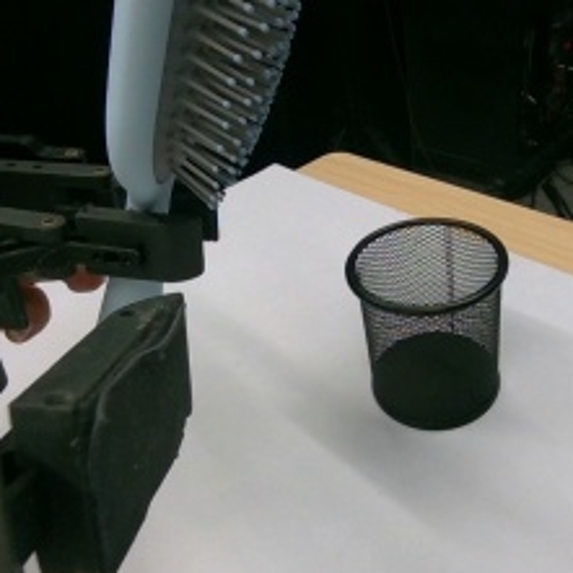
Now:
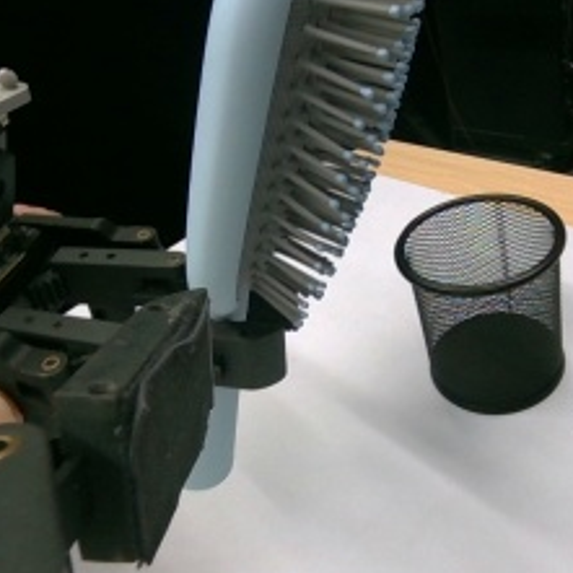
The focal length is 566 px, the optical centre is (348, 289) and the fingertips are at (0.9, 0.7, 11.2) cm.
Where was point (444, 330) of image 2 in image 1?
[387, 346]
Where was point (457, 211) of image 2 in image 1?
[408, 232]
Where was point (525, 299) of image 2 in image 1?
[467, 321]
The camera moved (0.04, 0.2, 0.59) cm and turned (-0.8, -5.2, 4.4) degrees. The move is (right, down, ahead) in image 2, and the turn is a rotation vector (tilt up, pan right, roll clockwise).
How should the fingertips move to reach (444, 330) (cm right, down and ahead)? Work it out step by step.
Match in image 1: (387, 346)
Lens distortion: small
Corrected for the turn = (387, 346) rotated by (0.8, 5.2, -4.4) degrees = (443, 333)
Shift in y = 333 - 330 = 3 px, too small to triangulate
Estimated depth: about 30.0 cm
Right of the camera = (x - centre x) * depth / focal length = (444 - 348) * 30.0 / 566 = 5.1 cm
Down from the camera = (y - centre y) * depth / focal length = (330 - 289) * 30.0 / 566 = 2.2 cm
Offset = (right, down, depth) - fingertips = (5.1, 2.2, 30.0) - (0.9, 0.7, 11.2) = (4.2, 1.5, 18.8) cm
Between the fingers? no
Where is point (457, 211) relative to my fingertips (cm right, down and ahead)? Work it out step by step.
Match in image 1: (408, 232)
Lens distortion: small
Corrected for the turn = (408, 232) rotated by (0.8, 5.2, -4.4) degrees = (456, 217)
Shift in y = 217 - 211 = 6 px, too small to triangulate
Estimated depth: about 33.7 cm
Right of the camera = (x - centre x) * depth / focal length = (457 - 348) * 33.7 / 566 = 6.5 cm
Down from the camera = (y - centre y) * depth / focal length = (211 - 289) * 33.7 / 566 = -4.6 cm
Offset = (right, down, depth) - fingertips = (6.5, -4.6, 33.7) - (0.9, 0.7, 11.2) = (5.6, -5.3, 22.5) cm
Between the fingers? no
